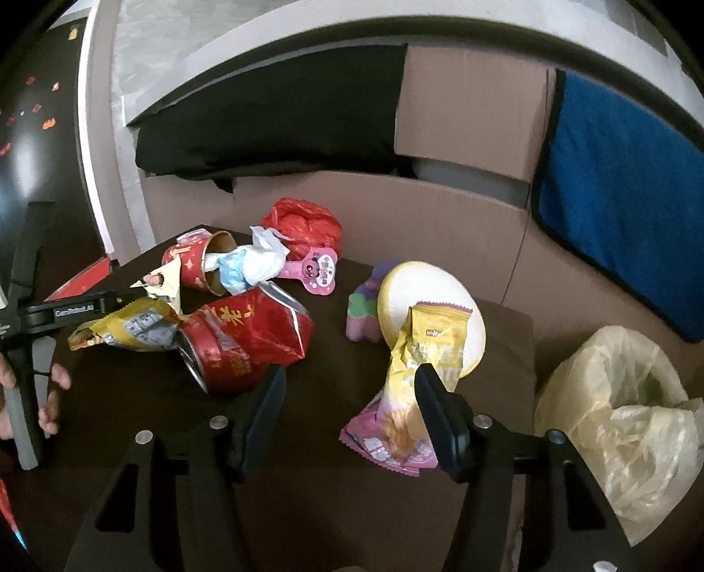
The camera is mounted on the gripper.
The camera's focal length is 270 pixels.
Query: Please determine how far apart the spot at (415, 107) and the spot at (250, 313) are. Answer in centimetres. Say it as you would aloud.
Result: Twenty-five centimetres
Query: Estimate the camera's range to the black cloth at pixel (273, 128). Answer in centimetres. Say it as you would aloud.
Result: Twenty-eight centimetres
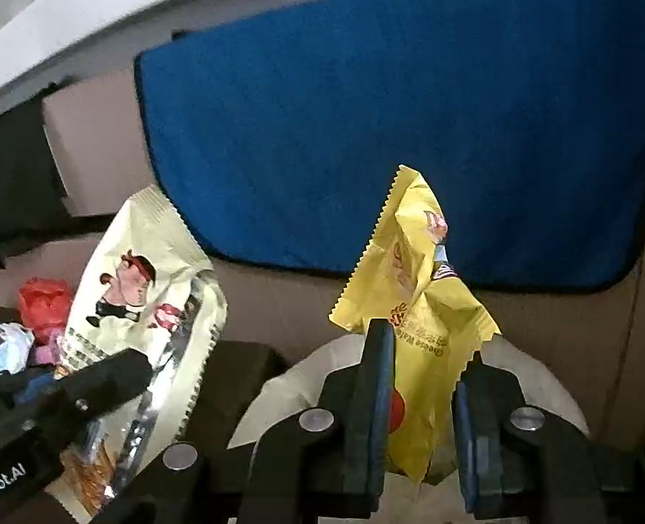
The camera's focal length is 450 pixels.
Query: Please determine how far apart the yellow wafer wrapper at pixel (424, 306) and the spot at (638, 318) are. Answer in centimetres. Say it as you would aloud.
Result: Twenty-eight centimetres
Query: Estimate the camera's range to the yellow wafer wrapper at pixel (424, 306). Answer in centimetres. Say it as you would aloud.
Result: Eleven centimetres
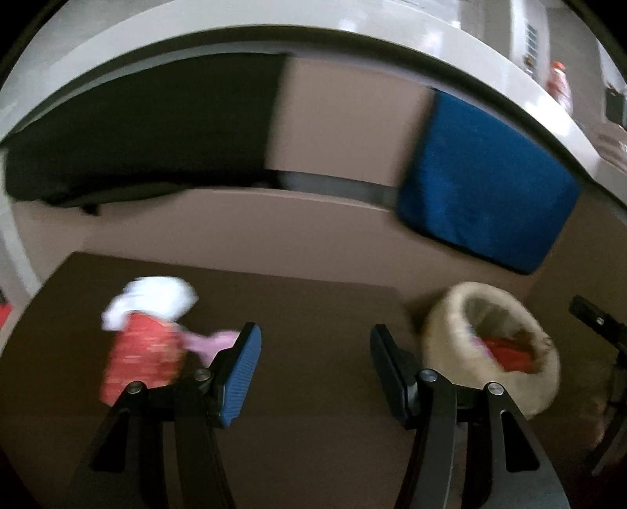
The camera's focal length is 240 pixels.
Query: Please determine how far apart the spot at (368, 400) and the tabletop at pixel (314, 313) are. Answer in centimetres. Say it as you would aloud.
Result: Twelve centimetres
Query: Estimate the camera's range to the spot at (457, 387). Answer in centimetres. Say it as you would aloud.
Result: Seven centimetres
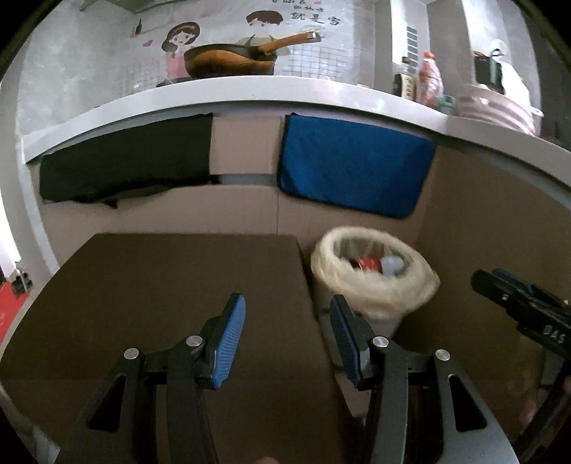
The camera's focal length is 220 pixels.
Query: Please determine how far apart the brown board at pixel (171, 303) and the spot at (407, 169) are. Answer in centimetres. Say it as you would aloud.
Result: Fifty-seven centimetres
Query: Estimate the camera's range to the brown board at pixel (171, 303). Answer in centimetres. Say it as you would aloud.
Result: Thirty-one centimetres
